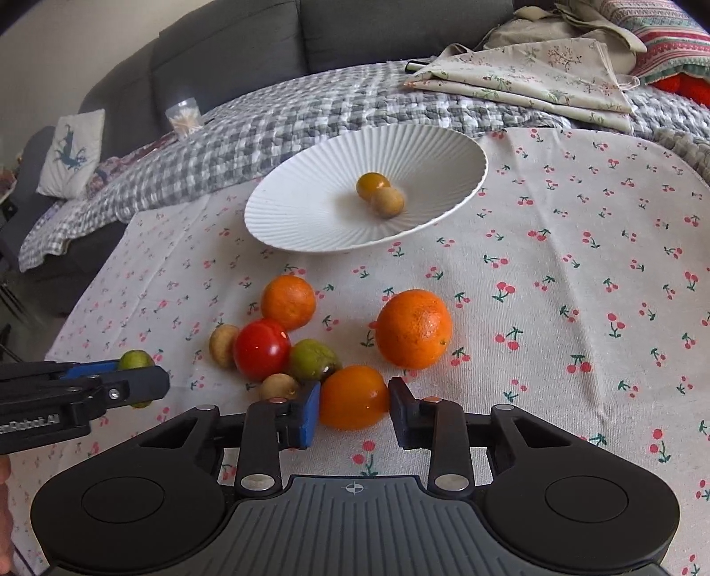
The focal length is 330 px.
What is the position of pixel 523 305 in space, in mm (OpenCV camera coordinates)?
(103, -1, 186)

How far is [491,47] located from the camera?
0.444 metres

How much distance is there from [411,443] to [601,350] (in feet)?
0.439

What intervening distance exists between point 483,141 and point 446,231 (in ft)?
0.507

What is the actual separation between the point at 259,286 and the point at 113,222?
506mm

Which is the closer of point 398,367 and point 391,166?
point 398,367

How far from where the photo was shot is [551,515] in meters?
0.042

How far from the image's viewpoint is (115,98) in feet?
2.718

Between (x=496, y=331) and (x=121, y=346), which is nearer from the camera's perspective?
(x=496, y=331)

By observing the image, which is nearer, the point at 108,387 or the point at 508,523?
the point at 508,523

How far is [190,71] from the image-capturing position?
769 mm

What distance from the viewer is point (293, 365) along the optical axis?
0.182 m

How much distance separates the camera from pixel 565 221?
22.2 cm

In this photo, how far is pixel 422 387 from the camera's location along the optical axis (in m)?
0.172

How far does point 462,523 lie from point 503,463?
3.0 cm

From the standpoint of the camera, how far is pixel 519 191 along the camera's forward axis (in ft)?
0.854

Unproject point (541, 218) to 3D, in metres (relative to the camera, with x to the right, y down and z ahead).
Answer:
(0.149, -0.071, 0.231)

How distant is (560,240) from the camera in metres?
0.210

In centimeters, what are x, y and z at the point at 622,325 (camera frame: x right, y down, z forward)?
(16.1, 1.1, 15.3)

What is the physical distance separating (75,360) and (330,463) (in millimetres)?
346

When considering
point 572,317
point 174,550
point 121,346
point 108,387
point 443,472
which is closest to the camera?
point 174,550

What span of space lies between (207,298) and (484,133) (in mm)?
340

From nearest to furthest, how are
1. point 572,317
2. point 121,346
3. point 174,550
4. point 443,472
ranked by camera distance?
point 174,550
point 443,472
point 572,317
point 121,346
